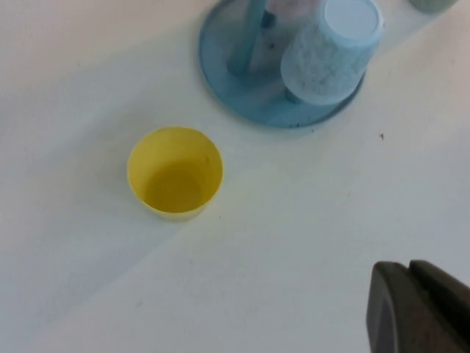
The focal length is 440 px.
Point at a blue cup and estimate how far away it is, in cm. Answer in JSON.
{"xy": [330, 51], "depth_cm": 36.5}
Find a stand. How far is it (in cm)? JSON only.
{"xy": [221, 66], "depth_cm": 49.7}
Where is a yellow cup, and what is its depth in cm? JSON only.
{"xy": [175, 173], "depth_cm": 44.5}
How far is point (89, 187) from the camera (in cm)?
44.4
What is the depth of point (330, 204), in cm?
45.7
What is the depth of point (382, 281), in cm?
10.3
